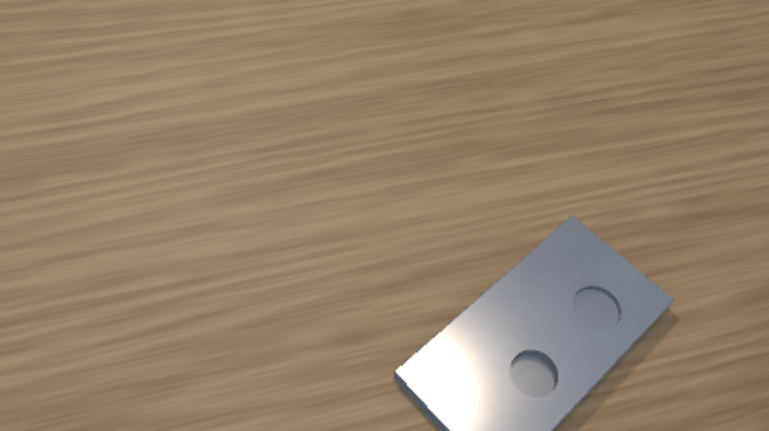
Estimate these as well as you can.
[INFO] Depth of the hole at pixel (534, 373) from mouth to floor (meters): 0.007
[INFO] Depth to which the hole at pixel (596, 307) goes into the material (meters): 0.003
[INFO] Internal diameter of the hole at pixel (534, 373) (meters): 0.020
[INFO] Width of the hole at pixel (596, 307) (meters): 0.022
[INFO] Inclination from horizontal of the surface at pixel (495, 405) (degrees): 0
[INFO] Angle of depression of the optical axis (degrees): 58
